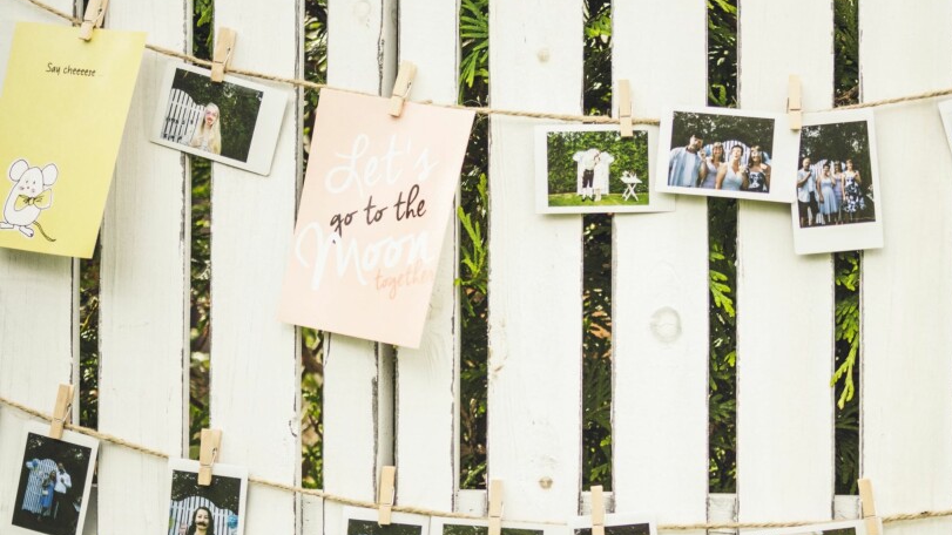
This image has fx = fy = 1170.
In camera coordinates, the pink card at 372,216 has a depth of 73.1 centimeters.
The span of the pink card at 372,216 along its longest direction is 14.9 centimeters.
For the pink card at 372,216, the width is 9.1 centimeters.
